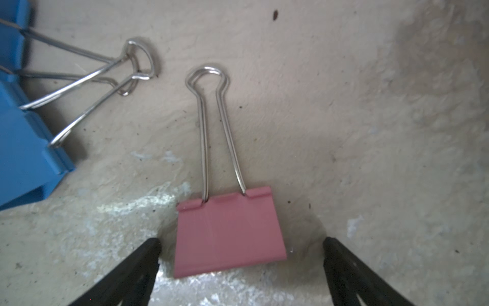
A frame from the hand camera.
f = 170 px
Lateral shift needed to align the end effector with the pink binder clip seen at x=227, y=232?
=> 8 millimeters to the left
